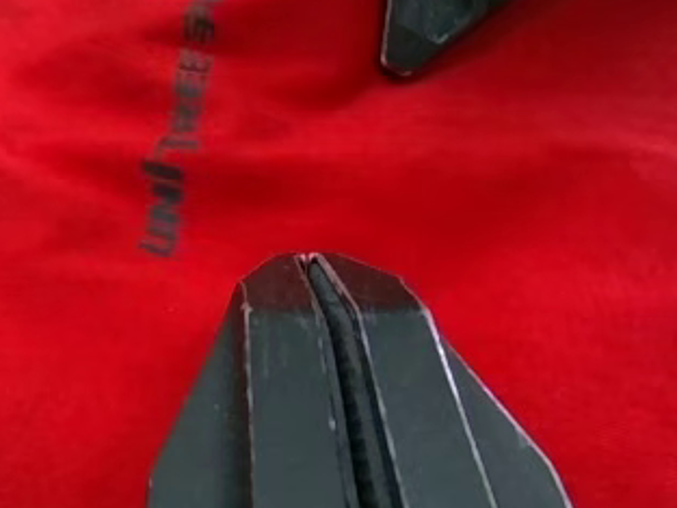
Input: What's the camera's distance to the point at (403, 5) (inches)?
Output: 5.8 inches
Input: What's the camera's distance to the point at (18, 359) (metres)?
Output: 0.095 metres
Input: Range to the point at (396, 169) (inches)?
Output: 5.0 inches
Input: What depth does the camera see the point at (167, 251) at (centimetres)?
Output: 11.5 centimetres
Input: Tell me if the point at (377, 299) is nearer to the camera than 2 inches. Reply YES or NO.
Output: NO
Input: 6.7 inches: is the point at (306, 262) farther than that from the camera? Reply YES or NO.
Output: NO
